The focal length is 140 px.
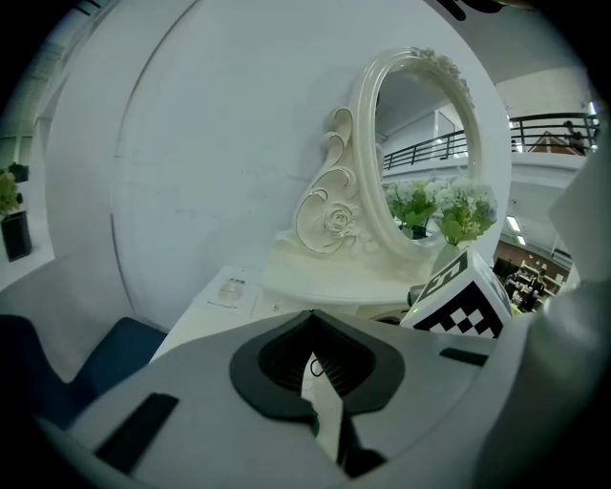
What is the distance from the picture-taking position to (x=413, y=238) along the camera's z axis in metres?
0.42

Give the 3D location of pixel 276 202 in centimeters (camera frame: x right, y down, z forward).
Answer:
(-7.0, -9.2, 32.3)

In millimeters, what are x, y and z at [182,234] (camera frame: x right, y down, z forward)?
(-332, -22, 317)

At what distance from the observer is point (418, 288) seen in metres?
0.13

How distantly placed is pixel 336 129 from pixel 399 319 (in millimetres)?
347

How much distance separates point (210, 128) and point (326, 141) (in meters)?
0.28

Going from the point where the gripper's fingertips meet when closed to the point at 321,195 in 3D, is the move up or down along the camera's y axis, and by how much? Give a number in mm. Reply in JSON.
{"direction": "up", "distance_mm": 149}

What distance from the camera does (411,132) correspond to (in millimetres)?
3424

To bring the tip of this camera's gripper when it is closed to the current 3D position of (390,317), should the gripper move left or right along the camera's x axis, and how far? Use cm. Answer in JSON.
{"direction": "right", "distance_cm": 9.8}

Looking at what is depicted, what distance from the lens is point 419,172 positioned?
3.55 metres

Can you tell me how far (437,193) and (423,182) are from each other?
86 mm

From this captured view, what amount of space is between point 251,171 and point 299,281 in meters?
0.26

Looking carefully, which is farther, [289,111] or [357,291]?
[289,111]

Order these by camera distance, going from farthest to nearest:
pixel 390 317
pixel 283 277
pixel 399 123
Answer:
pixel 399 123 → pixel 283 277 → pixel 390 317

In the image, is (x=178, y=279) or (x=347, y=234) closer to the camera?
(x=347, y=234)

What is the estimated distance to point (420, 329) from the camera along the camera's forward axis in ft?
0.25

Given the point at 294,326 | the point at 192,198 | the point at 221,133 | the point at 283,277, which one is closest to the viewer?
the point at 294,326

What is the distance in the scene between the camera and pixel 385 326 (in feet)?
0.25

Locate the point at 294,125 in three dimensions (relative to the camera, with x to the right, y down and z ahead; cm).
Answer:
(-2.8, -26.7, 27.4)

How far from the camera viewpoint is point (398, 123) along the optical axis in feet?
11.91

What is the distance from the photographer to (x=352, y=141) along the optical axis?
0.810 feet

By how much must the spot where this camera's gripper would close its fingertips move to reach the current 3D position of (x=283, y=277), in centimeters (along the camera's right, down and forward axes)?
(-4.5, 0.1, 11.2)

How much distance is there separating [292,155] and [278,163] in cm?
3.8

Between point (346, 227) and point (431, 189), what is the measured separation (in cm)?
22.7

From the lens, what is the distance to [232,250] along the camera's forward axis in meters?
0.34

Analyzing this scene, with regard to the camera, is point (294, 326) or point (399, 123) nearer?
point (294, 326)

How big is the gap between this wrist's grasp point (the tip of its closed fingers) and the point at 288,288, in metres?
0.10
